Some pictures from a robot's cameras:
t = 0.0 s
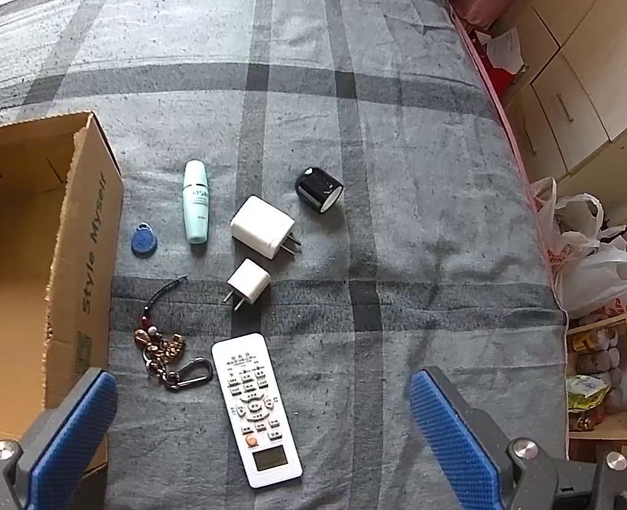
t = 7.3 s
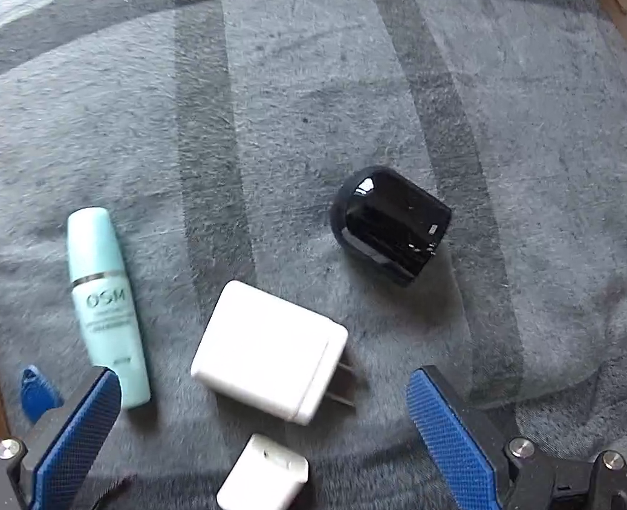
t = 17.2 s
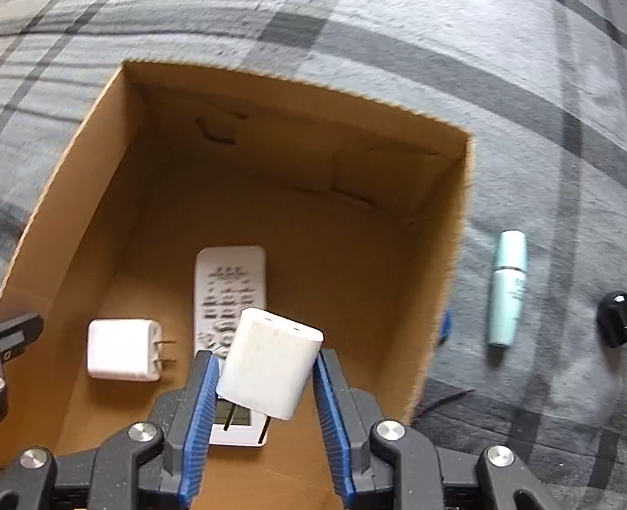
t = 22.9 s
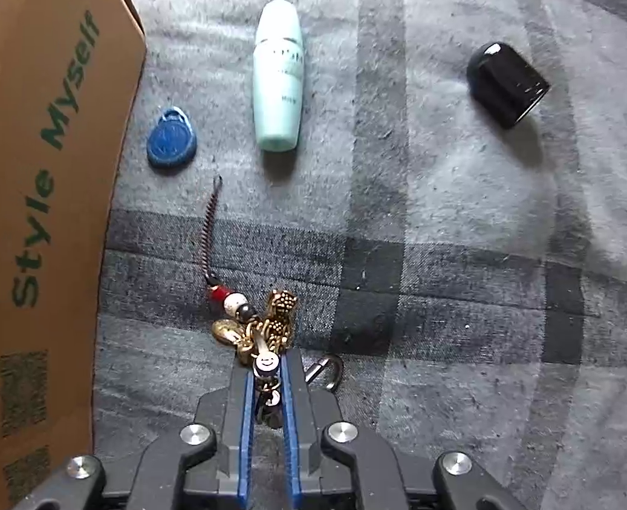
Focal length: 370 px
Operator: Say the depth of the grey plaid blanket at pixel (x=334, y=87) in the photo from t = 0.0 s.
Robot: 45.2 cm
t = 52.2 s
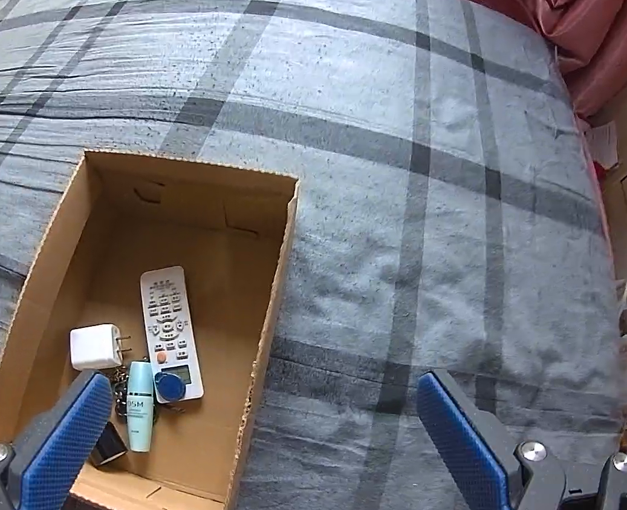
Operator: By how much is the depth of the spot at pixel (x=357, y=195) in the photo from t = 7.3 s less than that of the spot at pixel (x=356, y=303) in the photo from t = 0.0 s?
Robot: 21.7 cm
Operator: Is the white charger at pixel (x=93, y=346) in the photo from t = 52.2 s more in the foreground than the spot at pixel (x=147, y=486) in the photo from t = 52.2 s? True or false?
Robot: False
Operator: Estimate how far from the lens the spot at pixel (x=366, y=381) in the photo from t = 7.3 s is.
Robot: 14.8 cm
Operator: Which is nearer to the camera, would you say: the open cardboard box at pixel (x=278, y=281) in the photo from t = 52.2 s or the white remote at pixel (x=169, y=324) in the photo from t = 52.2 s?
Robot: The open cardboard box
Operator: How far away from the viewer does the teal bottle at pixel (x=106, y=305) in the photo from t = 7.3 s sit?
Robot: 13.0 cm
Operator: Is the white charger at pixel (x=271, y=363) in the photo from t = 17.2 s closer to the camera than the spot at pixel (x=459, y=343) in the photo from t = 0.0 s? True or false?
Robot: True
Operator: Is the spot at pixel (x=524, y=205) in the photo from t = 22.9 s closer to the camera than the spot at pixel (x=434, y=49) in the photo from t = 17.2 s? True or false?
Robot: True
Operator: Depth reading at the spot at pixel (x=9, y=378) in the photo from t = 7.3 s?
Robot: 13.5 cm
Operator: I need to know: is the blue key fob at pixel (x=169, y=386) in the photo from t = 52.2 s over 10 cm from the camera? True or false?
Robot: True
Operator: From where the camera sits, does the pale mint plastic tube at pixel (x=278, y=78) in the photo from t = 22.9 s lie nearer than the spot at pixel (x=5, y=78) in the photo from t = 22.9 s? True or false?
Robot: False
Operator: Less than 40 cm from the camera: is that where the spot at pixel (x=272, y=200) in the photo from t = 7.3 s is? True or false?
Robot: True
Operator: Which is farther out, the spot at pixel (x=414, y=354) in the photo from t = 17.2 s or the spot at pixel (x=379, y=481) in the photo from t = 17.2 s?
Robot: The spot at pixel (x=414, y=354) in the photo from t = 17.2 s
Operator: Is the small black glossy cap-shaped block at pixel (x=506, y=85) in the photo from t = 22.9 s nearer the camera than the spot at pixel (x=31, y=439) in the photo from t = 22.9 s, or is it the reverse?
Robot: The spot at pixel (x=31, y=439) in the photo from t = 22.9 s
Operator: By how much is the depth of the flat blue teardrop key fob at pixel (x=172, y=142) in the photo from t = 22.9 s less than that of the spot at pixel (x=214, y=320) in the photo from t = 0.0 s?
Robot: 15.7 cm
